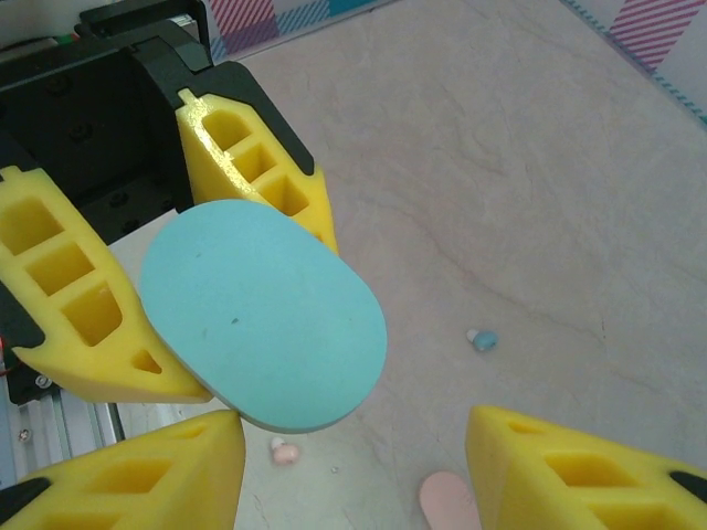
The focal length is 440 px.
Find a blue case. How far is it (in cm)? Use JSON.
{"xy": [265, 315], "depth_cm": 9.1}
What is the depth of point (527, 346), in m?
0.408
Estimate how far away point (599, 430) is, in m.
0.375
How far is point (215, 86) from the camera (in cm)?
11.6
